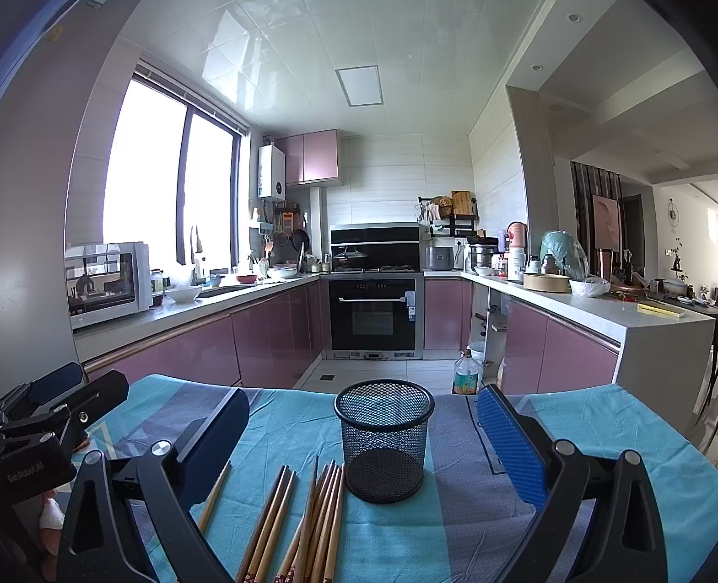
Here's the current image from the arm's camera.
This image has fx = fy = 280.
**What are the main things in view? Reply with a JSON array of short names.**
["black mesh cup", "chopsticks", "blue striped tablecloth", "gripper jaws", "microwave", "window", "built-in oven", "pink-purple cabinets", "countertops", "plastic bottle on the floor", "ceiling light", "white wall-mounted unit"]

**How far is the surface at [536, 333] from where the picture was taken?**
The surface at [536, 333] sits about 0.91 m away.

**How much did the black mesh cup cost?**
The photo doesn't show what the black mesh cup cost, so I can't tell.

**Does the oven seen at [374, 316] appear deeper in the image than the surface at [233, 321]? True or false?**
true

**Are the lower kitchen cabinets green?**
No, they're pinkish purple.

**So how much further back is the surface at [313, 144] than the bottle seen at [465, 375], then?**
It's 0.93 m farther away.

